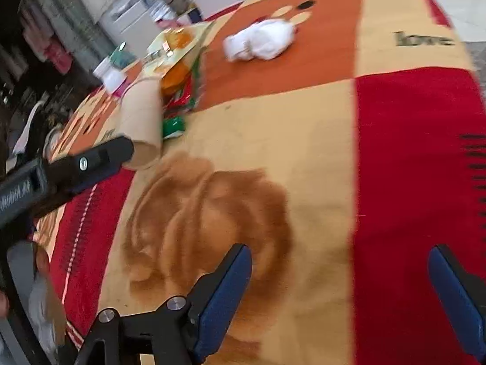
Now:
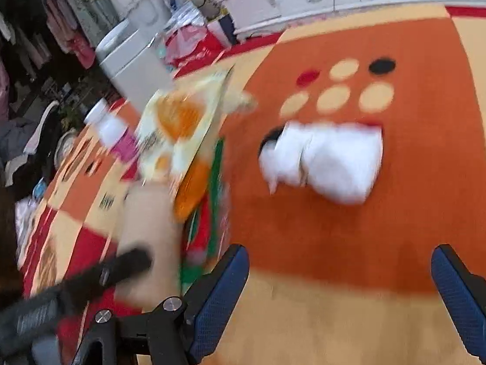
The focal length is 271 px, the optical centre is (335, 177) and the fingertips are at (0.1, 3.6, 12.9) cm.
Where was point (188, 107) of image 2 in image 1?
[185, 34]
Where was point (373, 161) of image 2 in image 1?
[286, 34]
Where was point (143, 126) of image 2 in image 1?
[151, 48]
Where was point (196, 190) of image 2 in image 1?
[180, 77]
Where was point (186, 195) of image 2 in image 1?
[171, 78]
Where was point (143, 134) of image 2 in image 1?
[150, 52]
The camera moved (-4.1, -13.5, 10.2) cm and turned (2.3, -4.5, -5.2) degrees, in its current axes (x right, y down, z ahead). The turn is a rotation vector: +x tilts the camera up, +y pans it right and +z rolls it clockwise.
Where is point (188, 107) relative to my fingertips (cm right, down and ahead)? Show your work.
In image 1: (185, 34)
Lens distortion: too large to triangulate
Depth ≈ 16.3 cm
Right of the camera ≈ -10.1 cm
Down from the camera ≈ -4.8 cm
From the fingertips = (right, down, depth) - fingertips = (-10.1, -4.8, 16.3) - (0.1, 3.6, 12.9) = (-10.2, -8.4, 3.4) cm
Is that point where the fingertips would close? no
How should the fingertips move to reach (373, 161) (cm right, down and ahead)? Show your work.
In image 1: (286, 34)
Lens distortion: too large to triangulate
Depth ≈ 16.0 cm
Right of the camera = (x - centre x) * depth / focal length = (373 - 335) * 16.0 / 271 = 2.2 cm
Down from the camera = (y - centre y) * depth / focal length = (161 - 177) * 16.0 / 271 = -0.9 cm
From the fingertips = (right, down, depth) - fingertips = (2.2, -0.9, 16.0) - (0.1, 3.6, 12.9) = (2.1, -4.5, 3.1) cm
Is that point where the fingertips would close? no
